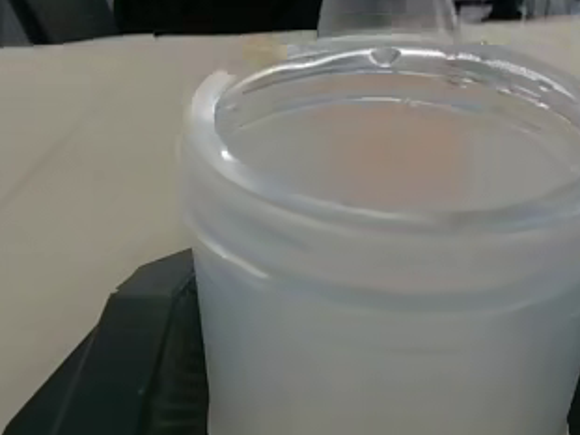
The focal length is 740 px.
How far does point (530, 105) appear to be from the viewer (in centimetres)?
8.9

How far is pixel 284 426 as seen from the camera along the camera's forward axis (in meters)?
0.078

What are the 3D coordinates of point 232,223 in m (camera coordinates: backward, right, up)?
(-0.069, -0.005, -0.001)

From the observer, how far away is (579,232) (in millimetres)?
65

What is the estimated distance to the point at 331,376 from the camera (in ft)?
0.234

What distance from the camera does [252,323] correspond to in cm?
7.2

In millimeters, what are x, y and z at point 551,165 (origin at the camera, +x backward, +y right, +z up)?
(-82, 30, 6)

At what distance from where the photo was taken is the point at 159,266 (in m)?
0.087

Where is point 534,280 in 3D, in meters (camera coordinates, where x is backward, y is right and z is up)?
(-0.065, 0.022, -0.006)

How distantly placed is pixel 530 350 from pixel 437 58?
45 millimetres

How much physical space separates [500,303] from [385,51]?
4.8cm

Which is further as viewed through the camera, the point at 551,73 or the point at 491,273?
the point at 551,73

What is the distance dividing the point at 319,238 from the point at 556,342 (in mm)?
27

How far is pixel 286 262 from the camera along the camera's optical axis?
6.6 cm

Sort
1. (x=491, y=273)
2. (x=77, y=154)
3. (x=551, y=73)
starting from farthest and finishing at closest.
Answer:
(x=77, y=154) > (x=551, y=73) > (x=491, y=273)

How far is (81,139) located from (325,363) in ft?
1.515

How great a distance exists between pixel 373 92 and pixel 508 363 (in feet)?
0.137

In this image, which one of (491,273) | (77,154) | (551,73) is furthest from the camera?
(77,154)

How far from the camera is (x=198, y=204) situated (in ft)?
0.239

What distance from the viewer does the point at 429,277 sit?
0.206ft

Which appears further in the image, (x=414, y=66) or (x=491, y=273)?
(x=414, y=66)
